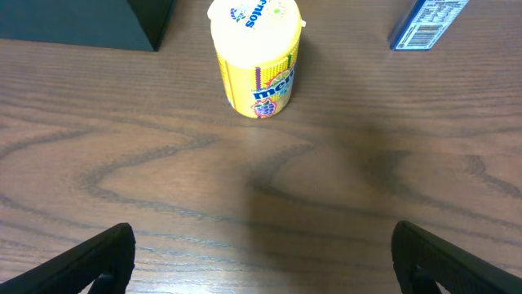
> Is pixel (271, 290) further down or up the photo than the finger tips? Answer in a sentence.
Pixel (271, 290) is further down in the photo.
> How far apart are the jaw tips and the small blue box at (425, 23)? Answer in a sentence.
The small blue box sits 234 mm from the gripper's fingertips.
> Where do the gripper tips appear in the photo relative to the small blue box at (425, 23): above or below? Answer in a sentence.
The gripper tips appear below the small blue box at (425, 23) in the photo.
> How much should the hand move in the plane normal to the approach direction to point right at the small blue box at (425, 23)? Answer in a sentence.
To line the gripper up with the small blue box at (425, 23) in its own frame, it should move 139 mm right and 73 mm up.
